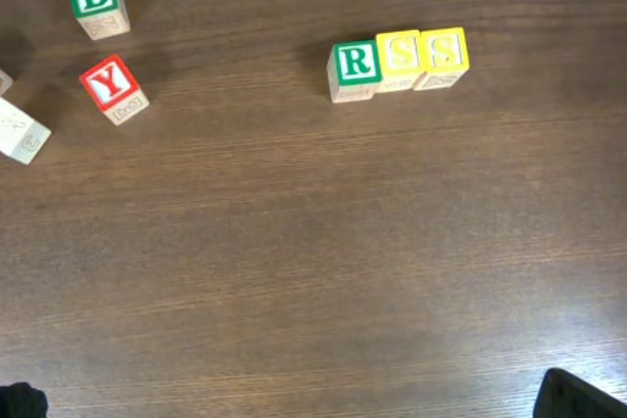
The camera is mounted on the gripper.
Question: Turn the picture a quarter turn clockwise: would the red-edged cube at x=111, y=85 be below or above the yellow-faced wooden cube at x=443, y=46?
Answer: Above

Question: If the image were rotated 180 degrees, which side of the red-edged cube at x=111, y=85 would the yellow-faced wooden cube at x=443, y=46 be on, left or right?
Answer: Left

